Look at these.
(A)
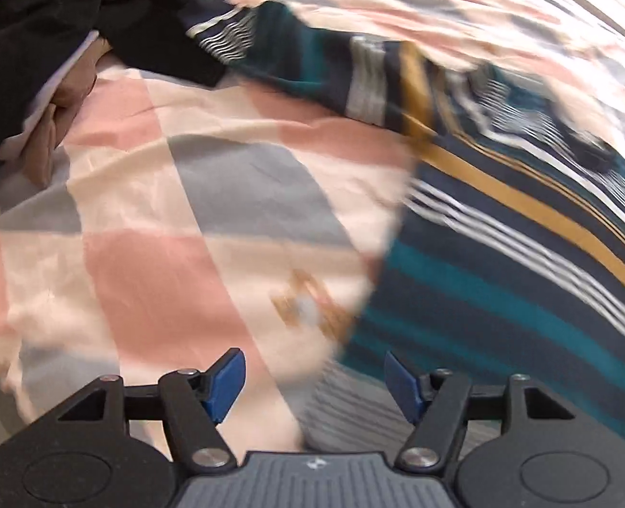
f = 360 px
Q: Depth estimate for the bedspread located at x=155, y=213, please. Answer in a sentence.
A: That's 12.0 inches.
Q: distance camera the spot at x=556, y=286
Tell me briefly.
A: 12.1 inches from the camera.
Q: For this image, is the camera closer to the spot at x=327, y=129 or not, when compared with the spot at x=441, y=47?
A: yes
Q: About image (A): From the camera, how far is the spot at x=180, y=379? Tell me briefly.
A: 3.6 inches from the camera.
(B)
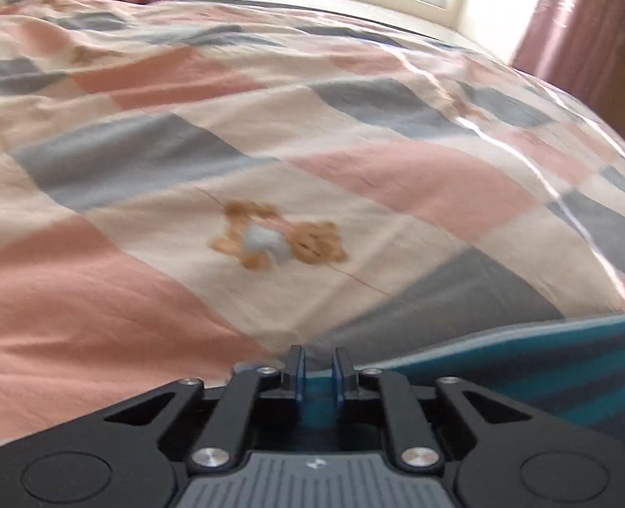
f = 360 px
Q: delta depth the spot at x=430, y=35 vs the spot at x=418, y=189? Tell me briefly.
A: Around 40.7 inches deeper.
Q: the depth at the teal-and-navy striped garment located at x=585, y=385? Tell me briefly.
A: Depth: 5.8 inches.
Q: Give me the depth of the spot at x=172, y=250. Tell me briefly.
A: Approximately 6.8 inches.
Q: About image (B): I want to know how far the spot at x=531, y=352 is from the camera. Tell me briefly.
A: Roughly 5.9 inches from the viewpoint.
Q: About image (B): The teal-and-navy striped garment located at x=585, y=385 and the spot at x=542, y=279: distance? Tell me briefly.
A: Somewhere around 3.4 inches.
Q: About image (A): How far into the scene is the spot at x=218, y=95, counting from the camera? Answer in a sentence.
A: The spot at x=218, y=95 sits about 15.3 inches away.
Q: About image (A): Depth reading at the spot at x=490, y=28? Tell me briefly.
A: Roughly 20.2 inches.
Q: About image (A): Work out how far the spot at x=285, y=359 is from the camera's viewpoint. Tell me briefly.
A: Maybe 10.8 inches.
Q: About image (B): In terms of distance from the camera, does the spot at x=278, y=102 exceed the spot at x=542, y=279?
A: yes
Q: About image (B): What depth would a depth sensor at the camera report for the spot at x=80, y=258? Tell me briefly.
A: Estimated at 6.2 inches.
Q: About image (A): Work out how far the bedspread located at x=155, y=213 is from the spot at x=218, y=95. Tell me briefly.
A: About 6.9 inches.
